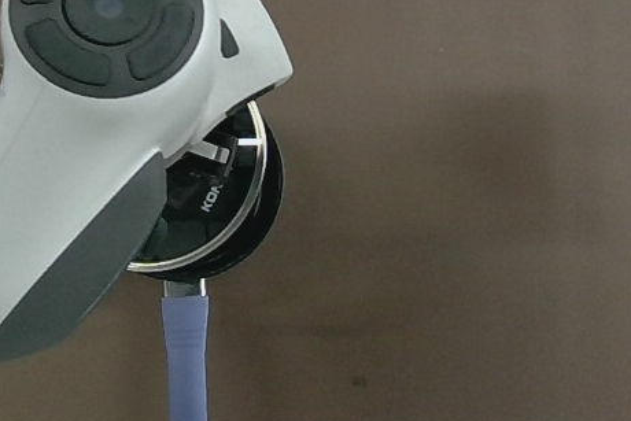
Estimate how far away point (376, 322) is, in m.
0.86
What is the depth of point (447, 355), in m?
0.85
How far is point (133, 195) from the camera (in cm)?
37.0
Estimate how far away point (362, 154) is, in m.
0.88
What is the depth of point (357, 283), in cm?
85.7
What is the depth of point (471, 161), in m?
0.88
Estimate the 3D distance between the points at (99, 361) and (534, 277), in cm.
40.4
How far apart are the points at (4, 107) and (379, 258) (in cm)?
59.2
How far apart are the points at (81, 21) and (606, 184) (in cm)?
70.2
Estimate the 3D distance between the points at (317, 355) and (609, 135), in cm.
34.5
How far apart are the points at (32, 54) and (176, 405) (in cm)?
48.7
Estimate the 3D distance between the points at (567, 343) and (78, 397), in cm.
44.7
